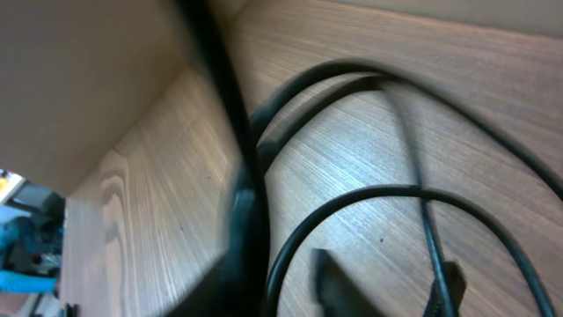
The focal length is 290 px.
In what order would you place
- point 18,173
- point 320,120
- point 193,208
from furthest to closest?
1. point 18,173
2. point 193,208
3. point 320,120

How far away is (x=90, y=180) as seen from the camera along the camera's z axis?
77.0cm

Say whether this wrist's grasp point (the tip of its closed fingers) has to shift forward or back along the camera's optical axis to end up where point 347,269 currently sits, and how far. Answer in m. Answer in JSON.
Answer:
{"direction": "forward", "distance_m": 0.190}

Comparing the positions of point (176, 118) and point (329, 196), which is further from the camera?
point (176, 118)

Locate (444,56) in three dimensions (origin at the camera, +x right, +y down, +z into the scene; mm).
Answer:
(202, -123, 344)

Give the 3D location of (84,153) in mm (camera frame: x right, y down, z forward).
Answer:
(-522, -11, 763)

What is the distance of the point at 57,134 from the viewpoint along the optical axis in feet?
2.33

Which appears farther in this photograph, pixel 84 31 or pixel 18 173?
pixel 18 173

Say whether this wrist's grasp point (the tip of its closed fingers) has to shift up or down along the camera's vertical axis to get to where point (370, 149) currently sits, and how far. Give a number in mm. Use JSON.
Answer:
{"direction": "up", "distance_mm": 45}

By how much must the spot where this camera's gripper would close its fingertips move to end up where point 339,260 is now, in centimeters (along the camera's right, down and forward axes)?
(6.3, 7.1, 20.0)

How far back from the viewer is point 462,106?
30.3cm

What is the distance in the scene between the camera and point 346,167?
0.34 meters

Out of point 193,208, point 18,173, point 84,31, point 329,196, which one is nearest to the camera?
point 329,196

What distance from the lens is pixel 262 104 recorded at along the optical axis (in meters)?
0.50

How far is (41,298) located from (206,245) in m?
2.55

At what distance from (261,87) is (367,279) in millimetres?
375

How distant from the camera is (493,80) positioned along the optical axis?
297 millimetres

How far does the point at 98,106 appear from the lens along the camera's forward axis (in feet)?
2.37

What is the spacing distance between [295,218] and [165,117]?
486 mm

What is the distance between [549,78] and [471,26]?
0.12m

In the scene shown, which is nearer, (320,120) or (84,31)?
(320,120)

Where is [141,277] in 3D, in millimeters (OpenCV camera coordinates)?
(-220, 192, 453)

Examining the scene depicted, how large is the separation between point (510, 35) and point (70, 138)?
89.9cm

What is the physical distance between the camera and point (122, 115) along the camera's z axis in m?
0.76

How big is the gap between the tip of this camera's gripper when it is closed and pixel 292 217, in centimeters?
26.1

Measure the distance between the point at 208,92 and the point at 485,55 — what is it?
0.50m

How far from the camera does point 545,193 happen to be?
229 mm
